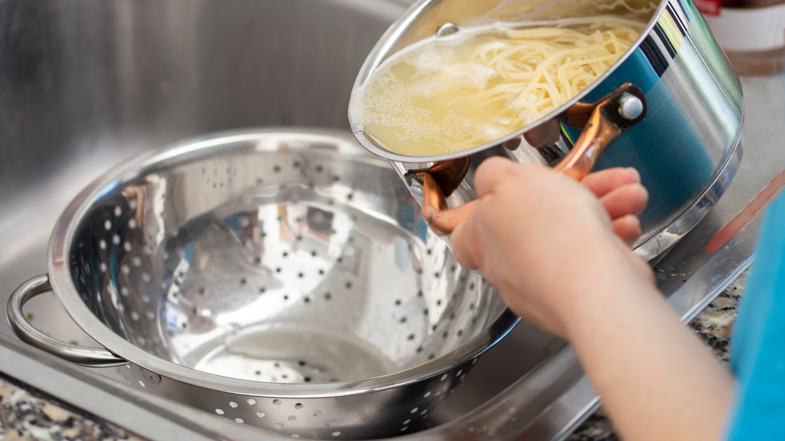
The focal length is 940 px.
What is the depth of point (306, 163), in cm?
62.2
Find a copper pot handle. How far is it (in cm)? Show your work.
Location: (571, 165)
Edge pixels: (422, 210), (643, 104)
Apparent size = sqrt((643 - 422)^2 + (210 - 104)^2) = 245 px
Actual size ≈ 9.9 cm
Distance from the camera = focal length * actual size / apparent size = 940 * 9.9 / 245 = 38.0 cm
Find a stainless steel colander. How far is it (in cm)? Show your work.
Location: (267, 286)
Edge pixels: (51, 243), (506, 329)
Apparent size = sqrt((506 - 51)^2 + (329 - 243)^2) = 463 px
Actual size ≈ 28.9 cm
Distance from the camera = focal length * actual size / apparent size = 940 * 28.9 / 463 = 58.7 cm
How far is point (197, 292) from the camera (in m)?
0.599
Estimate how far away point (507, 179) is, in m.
0.341
